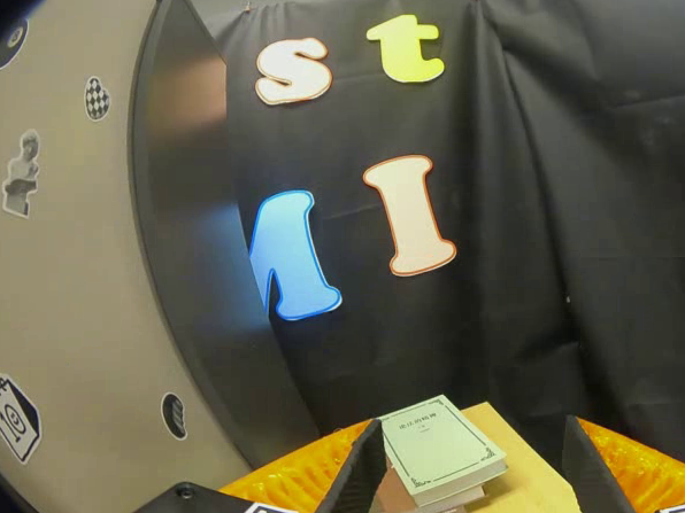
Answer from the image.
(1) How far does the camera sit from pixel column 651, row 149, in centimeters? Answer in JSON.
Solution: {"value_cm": 49.1}
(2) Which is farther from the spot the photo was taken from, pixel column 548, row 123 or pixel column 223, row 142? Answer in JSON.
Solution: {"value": "pixel column 548, row 123"}
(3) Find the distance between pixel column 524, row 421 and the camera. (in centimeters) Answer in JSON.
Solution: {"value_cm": 82.8}
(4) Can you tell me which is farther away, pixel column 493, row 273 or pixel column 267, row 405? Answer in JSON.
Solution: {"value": "pixel column 493, row 273"}
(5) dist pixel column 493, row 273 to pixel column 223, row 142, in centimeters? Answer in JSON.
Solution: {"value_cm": 68.6}
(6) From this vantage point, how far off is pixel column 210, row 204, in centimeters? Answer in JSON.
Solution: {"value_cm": 49.1}
